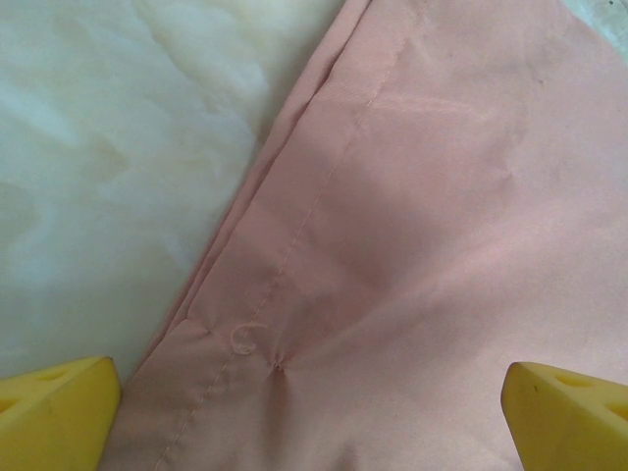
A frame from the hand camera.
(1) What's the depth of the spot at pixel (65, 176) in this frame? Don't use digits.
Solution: ten centimetres
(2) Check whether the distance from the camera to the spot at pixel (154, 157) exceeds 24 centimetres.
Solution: no
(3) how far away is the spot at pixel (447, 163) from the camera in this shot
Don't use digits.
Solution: seventeen centimetres
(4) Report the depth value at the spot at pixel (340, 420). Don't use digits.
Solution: thirteen centimetres
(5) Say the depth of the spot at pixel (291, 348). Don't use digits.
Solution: twelve centimetres
